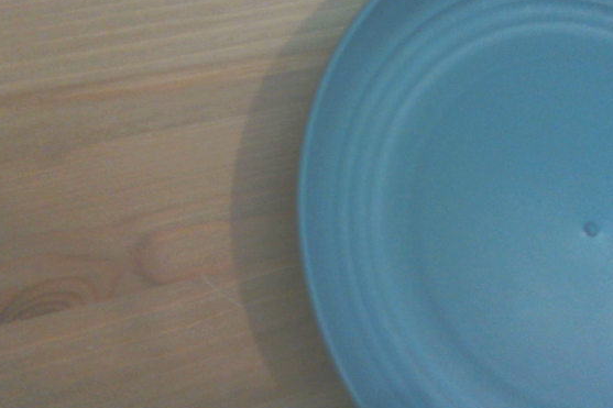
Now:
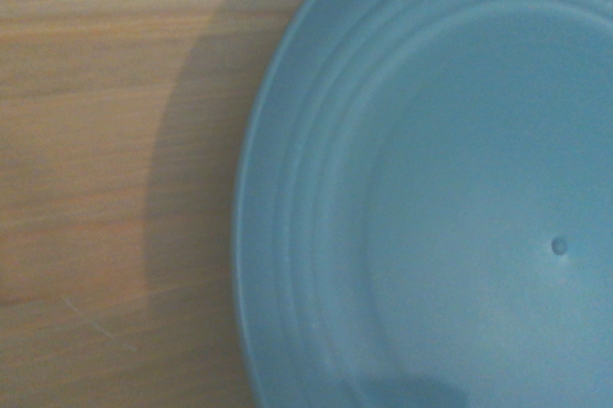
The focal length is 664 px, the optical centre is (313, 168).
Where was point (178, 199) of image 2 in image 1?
[281, 197]
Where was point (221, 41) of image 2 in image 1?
[303, 73]
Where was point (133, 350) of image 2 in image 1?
[258, 316]
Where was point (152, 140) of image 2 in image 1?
[257, 153]
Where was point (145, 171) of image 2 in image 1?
[255, 177]
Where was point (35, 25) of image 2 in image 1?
[166, 76]
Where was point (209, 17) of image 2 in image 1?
[292, 55]
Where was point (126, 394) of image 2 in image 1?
[255, 351]
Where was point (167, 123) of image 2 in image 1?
[268, 140]
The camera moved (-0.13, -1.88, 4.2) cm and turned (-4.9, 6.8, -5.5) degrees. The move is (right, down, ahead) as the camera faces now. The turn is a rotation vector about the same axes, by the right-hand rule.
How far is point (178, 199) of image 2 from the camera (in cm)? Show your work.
In image 1: (281, 197)
Lens distortion: small
With the camera's turn undone = (281, 197) rotated by (4.9, -6.8, 5.5) degrees = (201, 133)
Parallax in y = 133 − 199 = -66 px
Pixels from centre = 133 − 168 = -35 px
Depth = (focal length × move down − pixels from centre × move ahead) ÷ parallax = (664 × (-1.88) − (-35) × 4.2) ÷ (-66) = (-1248.32 − (-147)) ÷ (-66) = -1101.32 ÷ (-66) = 16.7 cm
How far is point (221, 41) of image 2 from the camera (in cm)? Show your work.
In image 1: (303, 73)
Lens distortion: small
With the camera's turn undone = (303, 73) rotated by (4.9, -6.8, 5.5) degrees = (235, 9)
Parallax in y = 9 − 41 = -32 px
Pixels from centre = 9 − 168 = -159 px
Depth = (focal length × move down − pixels from centre × move ahead) ÷ parallax = (664 × (-1.88) − (-159) × 4.2) ÷ (-32) = (-1248.32 − (-667.8)) ÷ (-32) = -580.52 ÷ (-32) = 18.1 cm
